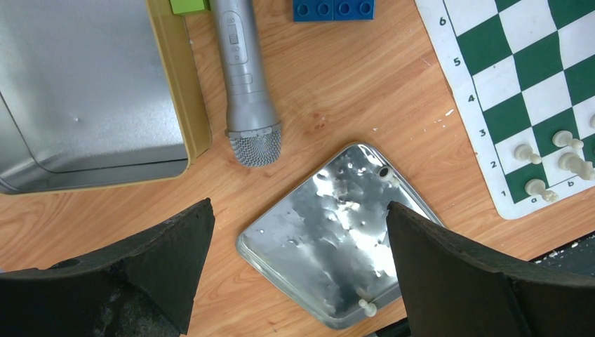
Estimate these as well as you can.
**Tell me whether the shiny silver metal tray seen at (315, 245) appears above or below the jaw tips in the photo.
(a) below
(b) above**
(a) below

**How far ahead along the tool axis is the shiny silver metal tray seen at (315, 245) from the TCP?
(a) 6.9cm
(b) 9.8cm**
(a) 6.9cm

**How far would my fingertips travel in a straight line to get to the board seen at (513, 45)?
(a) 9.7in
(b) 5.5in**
(a) 9.7in

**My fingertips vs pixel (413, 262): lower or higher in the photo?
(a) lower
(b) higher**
(b) higher

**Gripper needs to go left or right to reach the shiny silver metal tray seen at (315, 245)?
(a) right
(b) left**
(a) right

